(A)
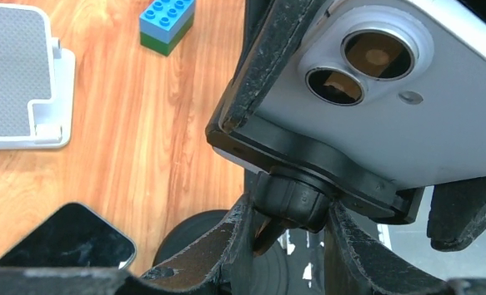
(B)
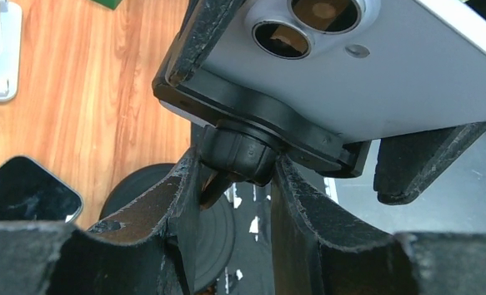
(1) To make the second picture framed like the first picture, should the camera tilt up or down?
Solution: up
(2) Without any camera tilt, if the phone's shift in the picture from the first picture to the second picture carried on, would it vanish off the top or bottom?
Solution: top
